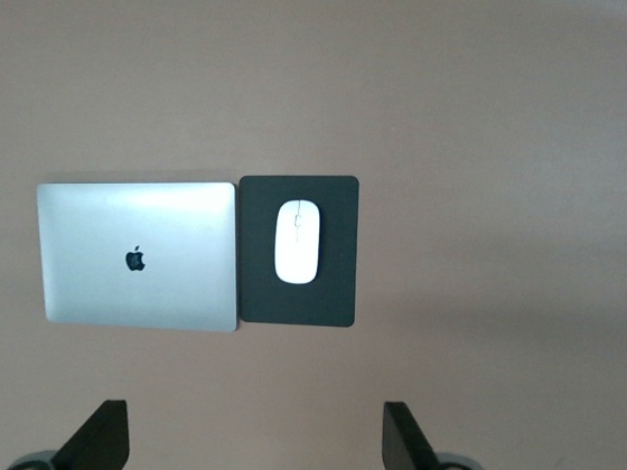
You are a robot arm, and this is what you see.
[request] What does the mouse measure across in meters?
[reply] Approximately 0.058 m
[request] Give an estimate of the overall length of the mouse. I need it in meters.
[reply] Approximately 0.114 m
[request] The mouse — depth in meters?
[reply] Approximately 0.594 m
